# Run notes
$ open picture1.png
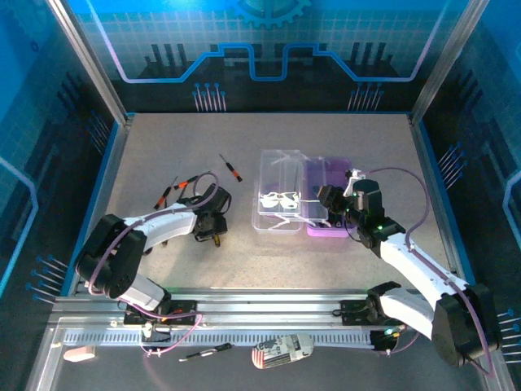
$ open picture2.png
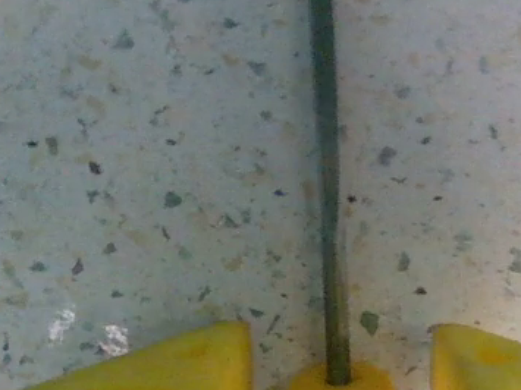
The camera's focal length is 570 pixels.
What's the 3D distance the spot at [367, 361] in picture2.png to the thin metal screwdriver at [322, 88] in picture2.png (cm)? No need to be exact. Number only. 5
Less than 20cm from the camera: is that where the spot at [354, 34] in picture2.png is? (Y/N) Y
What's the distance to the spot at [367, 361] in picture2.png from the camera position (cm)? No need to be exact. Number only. 10
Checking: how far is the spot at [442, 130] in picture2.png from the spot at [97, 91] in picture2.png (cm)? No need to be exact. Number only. 5
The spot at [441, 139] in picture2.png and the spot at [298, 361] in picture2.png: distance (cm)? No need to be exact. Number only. 4
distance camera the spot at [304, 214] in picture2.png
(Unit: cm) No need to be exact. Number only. 9
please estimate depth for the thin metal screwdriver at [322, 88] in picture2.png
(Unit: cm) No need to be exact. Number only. 9
